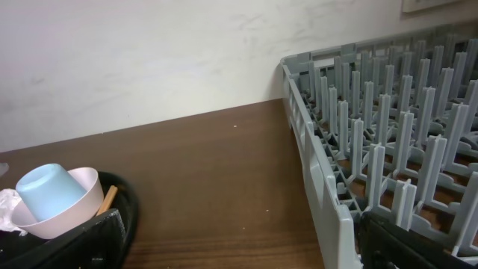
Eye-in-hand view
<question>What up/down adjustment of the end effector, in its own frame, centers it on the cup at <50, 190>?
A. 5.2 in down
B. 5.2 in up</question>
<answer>A.</answer>
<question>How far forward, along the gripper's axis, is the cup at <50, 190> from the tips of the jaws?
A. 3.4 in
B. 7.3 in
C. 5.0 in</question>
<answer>B.</answer>
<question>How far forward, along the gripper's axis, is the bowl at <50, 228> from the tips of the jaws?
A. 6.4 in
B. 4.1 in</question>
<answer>A.</answer>
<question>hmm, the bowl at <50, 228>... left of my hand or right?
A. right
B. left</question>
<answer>B.</answer>
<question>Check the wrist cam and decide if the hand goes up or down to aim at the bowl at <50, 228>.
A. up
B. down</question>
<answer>B.</answer>
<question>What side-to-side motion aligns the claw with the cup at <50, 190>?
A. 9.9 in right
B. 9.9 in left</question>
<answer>B.</answer>
